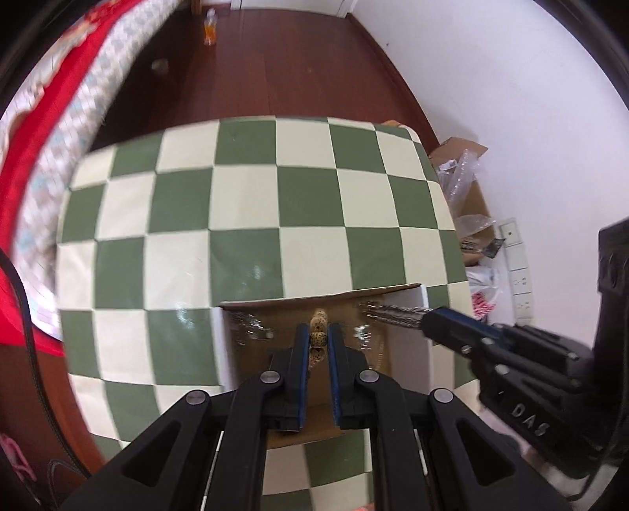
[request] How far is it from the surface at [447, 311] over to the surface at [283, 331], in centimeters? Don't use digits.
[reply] sixteen centimetres
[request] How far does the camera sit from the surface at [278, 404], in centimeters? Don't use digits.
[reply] seven centimetres
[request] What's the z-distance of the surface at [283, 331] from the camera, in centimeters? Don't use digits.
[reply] twenty-three centimetres
